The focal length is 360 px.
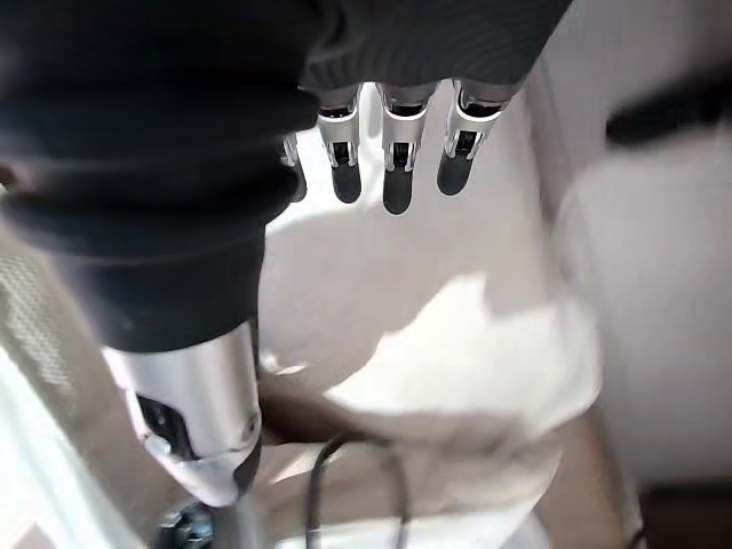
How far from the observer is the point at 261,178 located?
7.6cm

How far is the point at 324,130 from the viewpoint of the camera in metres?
0.158

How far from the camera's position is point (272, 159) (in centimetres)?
7.8

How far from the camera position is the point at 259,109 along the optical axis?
0.218ft

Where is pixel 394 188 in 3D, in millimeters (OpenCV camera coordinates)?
(24, -55, 192)

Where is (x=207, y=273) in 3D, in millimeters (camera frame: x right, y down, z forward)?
(-31, -4, 79)

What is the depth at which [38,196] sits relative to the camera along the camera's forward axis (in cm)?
6.2

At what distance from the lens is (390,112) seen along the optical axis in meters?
0.149

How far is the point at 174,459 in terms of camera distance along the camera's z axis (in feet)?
0.331

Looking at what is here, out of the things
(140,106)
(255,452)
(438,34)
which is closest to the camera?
(140,106)

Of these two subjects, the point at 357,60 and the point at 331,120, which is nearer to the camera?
the point at 357,60

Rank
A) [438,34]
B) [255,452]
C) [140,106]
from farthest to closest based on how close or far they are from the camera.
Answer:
[255,452] > [438,34] > [140,106]

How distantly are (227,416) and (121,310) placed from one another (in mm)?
41

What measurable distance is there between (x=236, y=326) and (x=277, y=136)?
4.6cm

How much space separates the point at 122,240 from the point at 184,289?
0.052 ft

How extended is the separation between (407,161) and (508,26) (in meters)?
0.096

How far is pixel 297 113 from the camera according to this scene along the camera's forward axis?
75mm

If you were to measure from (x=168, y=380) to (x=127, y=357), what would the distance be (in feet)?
0.035

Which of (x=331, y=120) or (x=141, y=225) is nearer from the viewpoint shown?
(x=141, y=225)

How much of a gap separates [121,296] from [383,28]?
7.9cm

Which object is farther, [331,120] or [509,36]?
[331,120]

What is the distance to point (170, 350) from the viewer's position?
0.085m

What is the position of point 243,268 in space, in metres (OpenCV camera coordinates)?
(-0.025, -0.005, 0.085)
